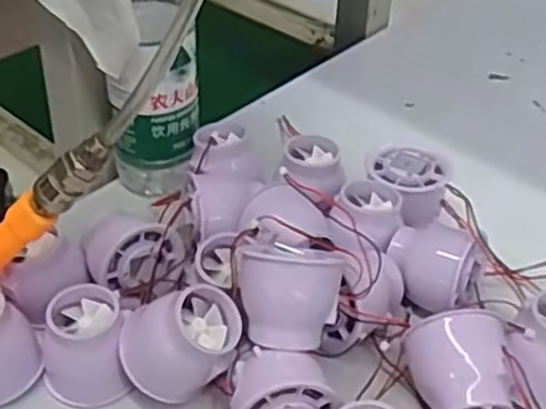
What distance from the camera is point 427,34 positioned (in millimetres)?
798

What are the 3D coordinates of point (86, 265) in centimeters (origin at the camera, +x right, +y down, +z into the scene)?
(-11.6, 3.8, 48.1)

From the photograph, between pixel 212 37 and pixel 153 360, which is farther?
pixel 212 37

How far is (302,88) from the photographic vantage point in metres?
0.701

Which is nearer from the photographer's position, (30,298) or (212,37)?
(30,298)

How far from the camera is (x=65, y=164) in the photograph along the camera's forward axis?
1.317ft

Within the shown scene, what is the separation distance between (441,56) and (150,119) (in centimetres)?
34.4

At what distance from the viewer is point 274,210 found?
499mm

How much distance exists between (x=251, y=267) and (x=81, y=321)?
0.342ft

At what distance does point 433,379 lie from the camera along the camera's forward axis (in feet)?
1.356

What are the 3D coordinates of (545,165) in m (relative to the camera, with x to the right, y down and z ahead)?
(0.216, -0.031, 0.622)

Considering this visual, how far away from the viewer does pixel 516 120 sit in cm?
66.7

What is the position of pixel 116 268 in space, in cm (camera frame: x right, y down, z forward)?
(-9.5, 3.9, 46.7)

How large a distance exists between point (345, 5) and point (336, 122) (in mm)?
184

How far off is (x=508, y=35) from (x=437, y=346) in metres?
0.476

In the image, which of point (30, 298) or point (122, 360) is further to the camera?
point (30, 298)

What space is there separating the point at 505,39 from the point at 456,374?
0.476 metres

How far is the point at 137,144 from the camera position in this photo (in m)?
0.548

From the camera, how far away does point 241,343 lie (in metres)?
0.420

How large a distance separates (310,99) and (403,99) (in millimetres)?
83

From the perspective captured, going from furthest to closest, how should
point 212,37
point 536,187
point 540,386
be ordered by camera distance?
point 212,37 → point 536,187 → point 540,386

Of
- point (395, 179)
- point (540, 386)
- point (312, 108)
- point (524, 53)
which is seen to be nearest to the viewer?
point (540, 386)

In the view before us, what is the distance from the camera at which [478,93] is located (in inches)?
27.55
